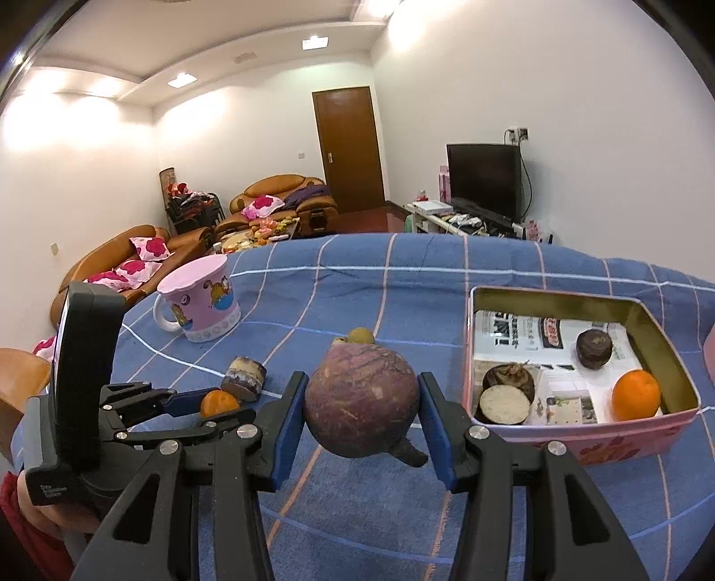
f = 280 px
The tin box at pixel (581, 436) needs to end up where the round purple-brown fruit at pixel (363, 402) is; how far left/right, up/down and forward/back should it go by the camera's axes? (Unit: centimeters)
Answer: left: 12.0 centimeters, up: 3.9 centimeters and back: 1.4 centimeters
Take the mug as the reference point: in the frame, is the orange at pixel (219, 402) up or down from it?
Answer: down
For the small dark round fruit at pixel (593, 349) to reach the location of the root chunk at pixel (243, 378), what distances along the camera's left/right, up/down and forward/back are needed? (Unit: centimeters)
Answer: left: 29.4 centimeters, down: 2.1 centimeters and forward: 3.0 centimeters
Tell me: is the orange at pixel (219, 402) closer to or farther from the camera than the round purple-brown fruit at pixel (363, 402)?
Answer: farther
